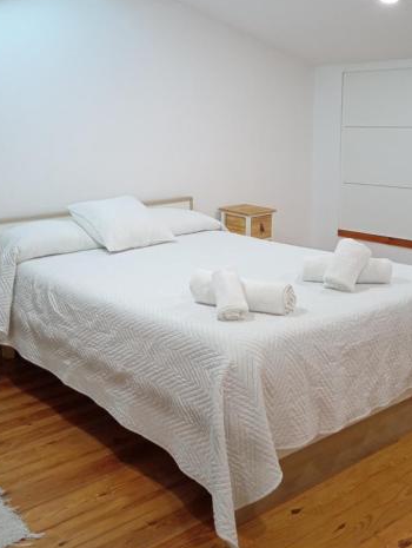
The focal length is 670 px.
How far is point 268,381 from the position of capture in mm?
2403

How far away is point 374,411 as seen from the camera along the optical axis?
112 inches

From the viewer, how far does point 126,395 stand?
8.99 feet

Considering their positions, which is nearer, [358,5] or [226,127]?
[358,5]

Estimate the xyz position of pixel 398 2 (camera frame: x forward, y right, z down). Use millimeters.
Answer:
(3960, 1141, -1608)

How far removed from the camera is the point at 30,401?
11.1ft

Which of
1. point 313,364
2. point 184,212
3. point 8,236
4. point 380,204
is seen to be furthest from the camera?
point 380,204

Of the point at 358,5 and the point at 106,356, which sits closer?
the point at 106,356

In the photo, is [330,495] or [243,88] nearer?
[330,495]

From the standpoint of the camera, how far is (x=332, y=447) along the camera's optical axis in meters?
2.77

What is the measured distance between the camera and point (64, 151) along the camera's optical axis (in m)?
4.07

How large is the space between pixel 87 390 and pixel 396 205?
10.3 ft

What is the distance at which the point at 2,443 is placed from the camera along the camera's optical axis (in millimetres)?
2973

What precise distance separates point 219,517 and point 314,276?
1.27 meters

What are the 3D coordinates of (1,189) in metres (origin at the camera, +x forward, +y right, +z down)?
(3.85, -1.20, -0.50)

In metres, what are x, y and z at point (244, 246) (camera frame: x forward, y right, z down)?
(3.91, 0.22, -0.16)

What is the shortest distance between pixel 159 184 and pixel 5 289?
5.07 feet

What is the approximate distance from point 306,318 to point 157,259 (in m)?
1.15

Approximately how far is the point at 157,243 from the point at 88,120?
0.93 metres

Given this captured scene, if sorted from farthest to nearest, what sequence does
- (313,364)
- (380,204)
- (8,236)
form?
(380,204) → (8,236) → (313,364)

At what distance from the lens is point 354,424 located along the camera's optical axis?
2.85m

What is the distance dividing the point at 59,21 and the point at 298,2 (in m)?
1.52

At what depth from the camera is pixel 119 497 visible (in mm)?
2609
